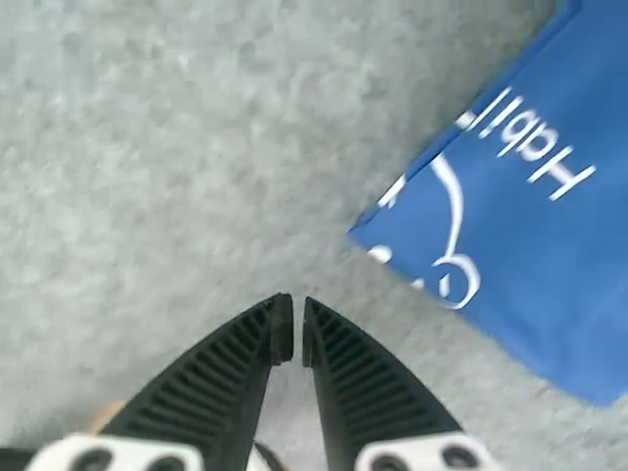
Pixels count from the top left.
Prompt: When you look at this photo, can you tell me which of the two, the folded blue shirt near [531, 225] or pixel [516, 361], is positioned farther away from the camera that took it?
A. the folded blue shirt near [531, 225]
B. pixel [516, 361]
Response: B

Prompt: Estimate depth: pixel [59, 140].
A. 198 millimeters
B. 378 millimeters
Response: A

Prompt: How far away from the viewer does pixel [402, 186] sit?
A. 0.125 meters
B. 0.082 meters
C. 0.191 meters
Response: C

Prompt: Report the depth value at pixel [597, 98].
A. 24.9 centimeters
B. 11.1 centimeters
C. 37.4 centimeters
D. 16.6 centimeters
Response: D

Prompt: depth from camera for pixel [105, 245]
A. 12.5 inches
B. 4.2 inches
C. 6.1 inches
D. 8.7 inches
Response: D

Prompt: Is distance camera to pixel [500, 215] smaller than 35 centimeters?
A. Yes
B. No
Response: A

